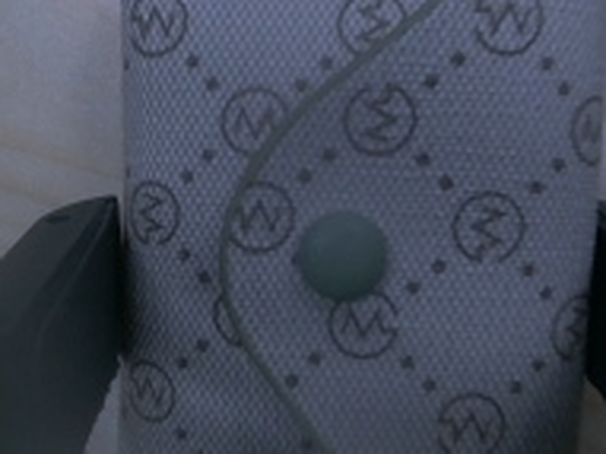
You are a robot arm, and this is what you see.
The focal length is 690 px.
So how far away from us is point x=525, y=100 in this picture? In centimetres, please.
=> Somewhere near 8.0cm.
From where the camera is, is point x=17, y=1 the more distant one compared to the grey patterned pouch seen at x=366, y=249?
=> yes
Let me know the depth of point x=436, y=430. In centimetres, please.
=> The depth is 8.4cm.
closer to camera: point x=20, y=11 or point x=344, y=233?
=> Point x=344, y=233 is in front.
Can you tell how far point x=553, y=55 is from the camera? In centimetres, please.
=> Roughly 8.0cm from the viewpoint.
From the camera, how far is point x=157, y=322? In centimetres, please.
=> Roughly 9.1cm.
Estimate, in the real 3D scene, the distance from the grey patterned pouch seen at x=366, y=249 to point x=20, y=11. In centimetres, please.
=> 6.9cm or so.
